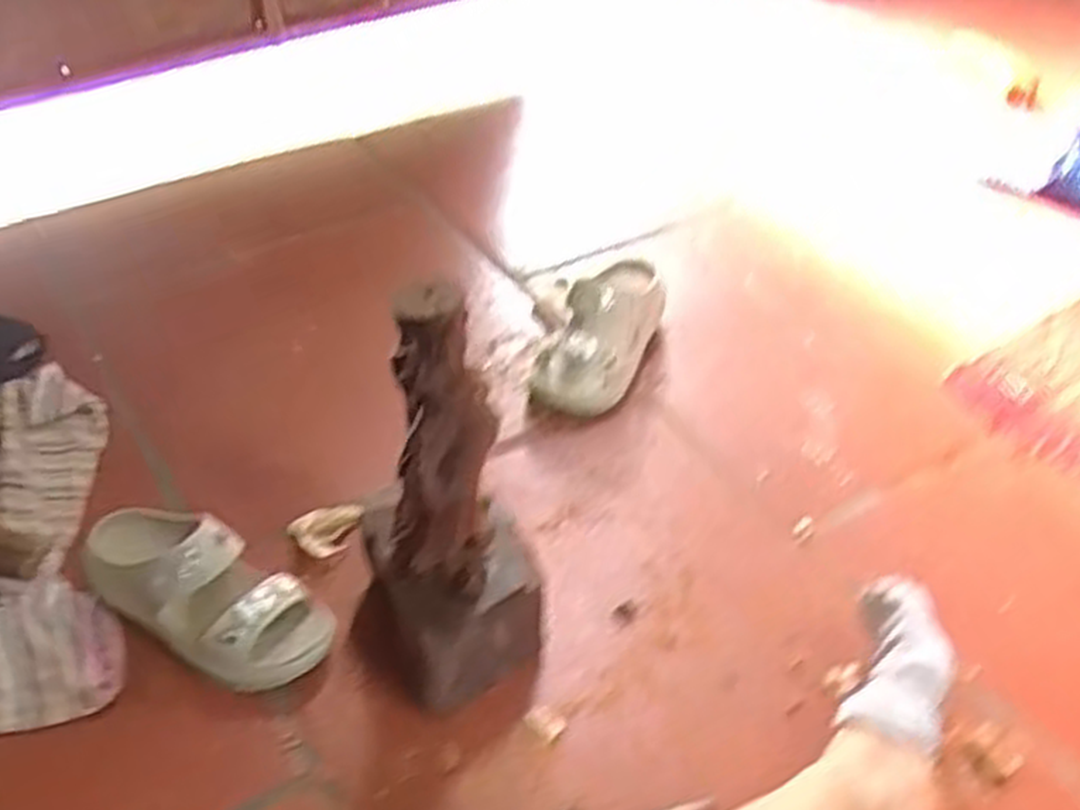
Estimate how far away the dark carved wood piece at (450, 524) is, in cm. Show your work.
Edges: (392, 307), (491, 688)
True size: about 30.3 cm
Size in pixels = sqrt((491 - 392)^2 + (688 - 307)^2) = 394 px
Focal length: about 1000 px
Distance = focal length * true size / size in pixels = 1000 * 30.3 / 394 = 76.9 cm
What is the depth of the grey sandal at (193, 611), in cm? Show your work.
Edges: (102, 516), (313, 669)
True size: about 22.4 cm
Size in pixels = sqrt((313 - 102)^2 + (669 - 516)^2) = 261 px
Distance = focal length * true size / size in pixels = 1000 * 22.4 / 261 = 85.8 cm
